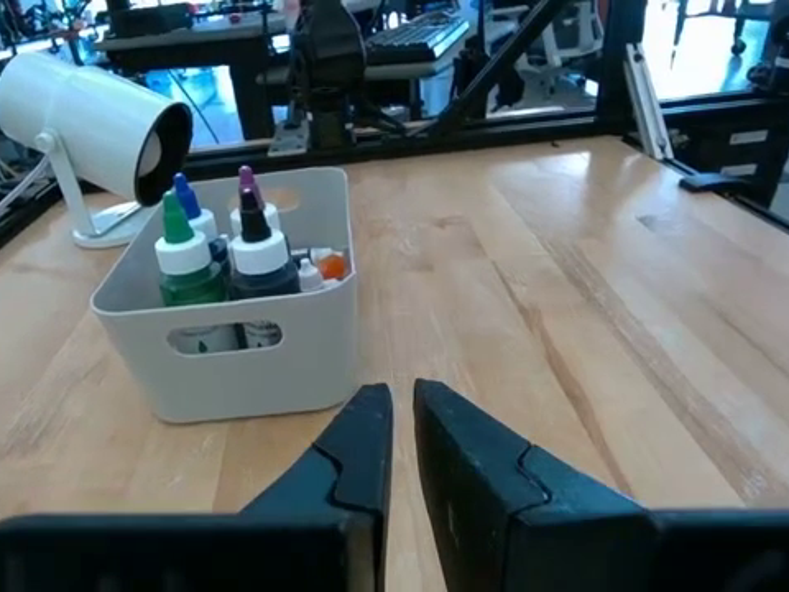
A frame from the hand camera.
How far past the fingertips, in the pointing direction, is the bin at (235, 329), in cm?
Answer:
about 16.5cm
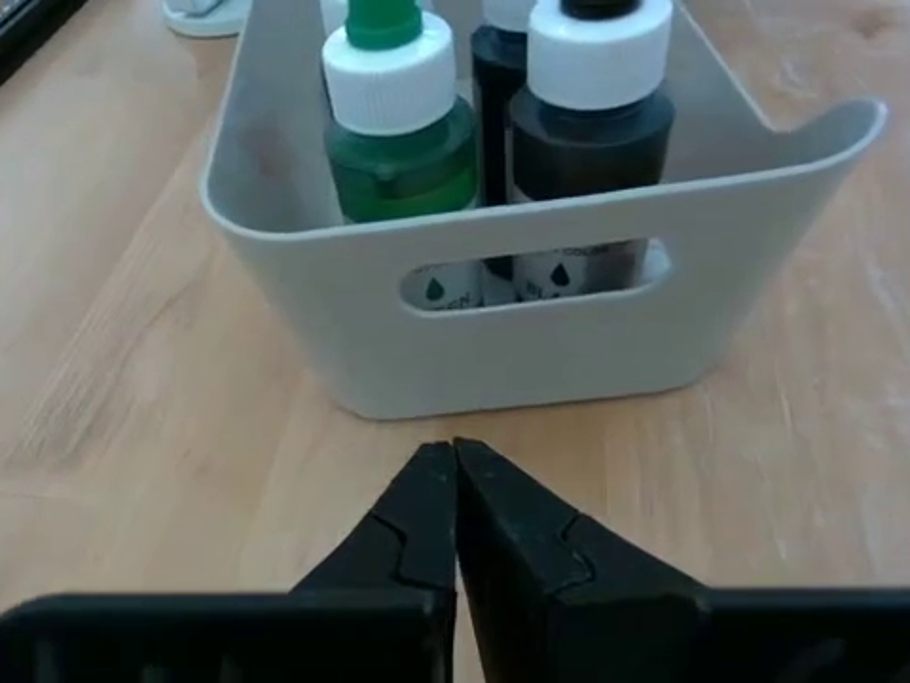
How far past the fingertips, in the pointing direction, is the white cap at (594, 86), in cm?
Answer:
about 4.3cm
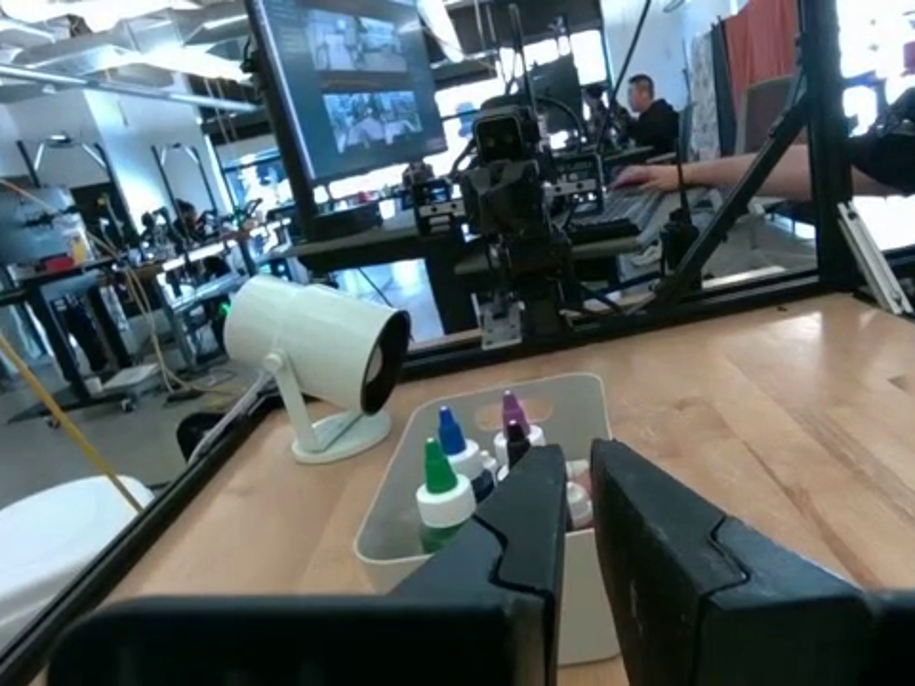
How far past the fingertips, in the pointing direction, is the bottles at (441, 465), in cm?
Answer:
about 17.8cm
